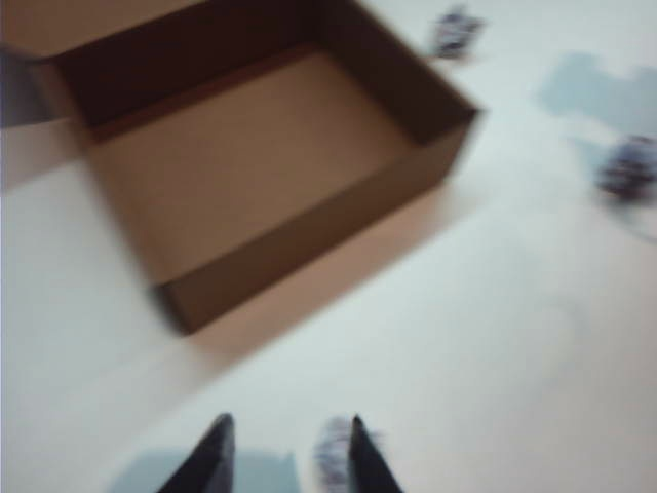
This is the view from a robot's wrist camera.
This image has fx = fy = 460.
[request] Guess how far the spot at pixel (240, 311) is from the lens. Use a full sentence.
[reply] As far as I can tell, the spot at pixel (240, 311) is 27.6 cm from the camera.
[request] So which is further, the spot at pixel (303, 213) or the spot at pixel (364, 220)? Use a full sentence.
[reply] Seen from the camera, of the spot at pixel (303, 213) and the spot at pixel (364, 220) the further one is the spot at pixel (364, 220).
[request] Distance of the spot at pixel (443, 338) from the lens? Use a full sentence.
[reply] As far as I can tell, the spot at pixel (443, 338) is 27.3 cm from the camera.
[request] Given the spot at pixel (453, 134) and the spot at pixel (585, 164), return the one closer to the camera. Use a full sentence.
[reply] The nearer to the camera, of the spot at pixel (453, 134) and the spot at pixel (585, 164), is the spot at pixel (453, 134).
